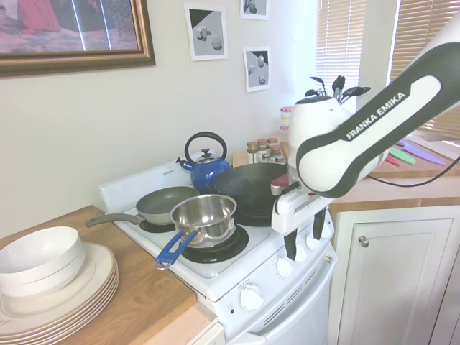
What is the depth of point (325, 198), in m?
0.637
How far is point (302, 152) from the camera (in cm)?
44.2
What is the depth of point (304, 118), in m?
0.509
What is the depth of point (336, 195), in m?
0.431
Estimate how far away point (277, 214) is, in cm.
56.3
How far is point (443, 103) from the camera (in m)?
0.311
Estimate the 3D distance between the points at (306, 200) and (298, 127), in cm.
16.0
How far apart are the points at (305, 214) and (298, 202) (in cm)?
4.8
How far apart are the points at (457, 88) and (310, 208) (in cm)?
35.5
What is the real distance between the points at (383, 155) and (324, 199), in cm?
19.2
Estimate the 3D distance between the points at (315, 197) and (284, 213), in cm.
10.4
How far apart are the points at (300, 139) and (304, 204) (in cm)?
14.5
